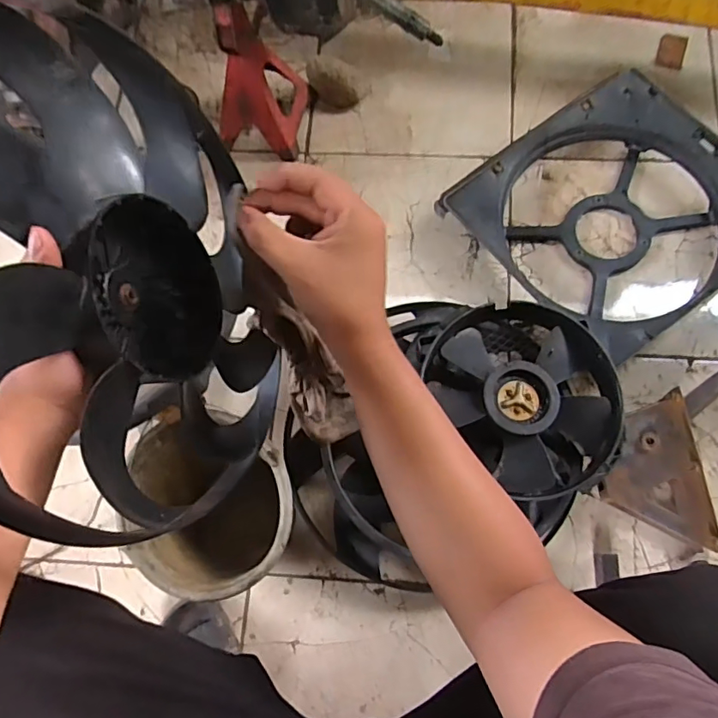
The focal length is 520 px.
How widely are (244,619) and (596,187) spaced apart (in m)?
0.966

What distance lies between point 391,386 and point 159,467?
50.1cm

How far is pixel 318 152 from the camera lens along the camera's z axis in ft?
3.556

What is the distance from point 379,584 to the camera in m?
0.769

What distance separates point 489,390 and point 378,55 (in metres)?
0.760

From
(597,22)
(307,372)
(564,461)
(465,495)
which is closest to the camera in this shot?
(465,495)

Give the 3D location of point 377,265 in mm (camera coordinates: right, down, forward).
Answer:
(16, -66, 400)

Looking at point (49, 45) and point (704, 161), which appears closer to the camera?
point (49, 45)

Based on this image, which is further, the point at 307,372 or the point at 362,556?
the point at 362,556

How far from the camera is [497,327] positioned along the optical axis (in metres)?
0.828

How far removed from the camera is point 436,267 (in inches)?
37.68

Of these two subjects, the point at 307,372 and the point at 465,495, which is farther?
the point at 307,372

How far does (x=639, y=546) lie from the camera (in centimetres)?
72.9

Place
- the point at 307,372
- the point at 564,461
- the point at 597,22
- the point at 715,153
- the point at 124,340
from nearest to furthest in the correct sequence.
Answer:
the point at 124,340 < the point at 307,372 < the point at 564,461 < the point at 715,153 < the point at 597,22

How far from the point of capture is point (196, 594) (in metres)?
0.644

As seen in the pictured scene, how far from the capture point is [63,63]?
388 millimetres

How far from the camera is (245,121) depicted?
105.3 cm

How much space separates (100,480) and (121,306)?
140 millimetres

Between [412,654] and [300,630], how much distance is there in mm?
174

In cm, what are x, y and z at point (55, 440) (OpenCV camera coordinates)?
(-22.0, 6.3, 39.9)

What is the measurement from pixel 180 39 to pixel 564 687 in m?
1.328

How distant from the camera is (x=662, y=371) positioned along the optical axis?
0.836 meters

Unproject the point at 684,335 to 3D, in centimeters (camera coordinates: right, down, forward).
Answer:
(57.2, -3.7, 87.5)
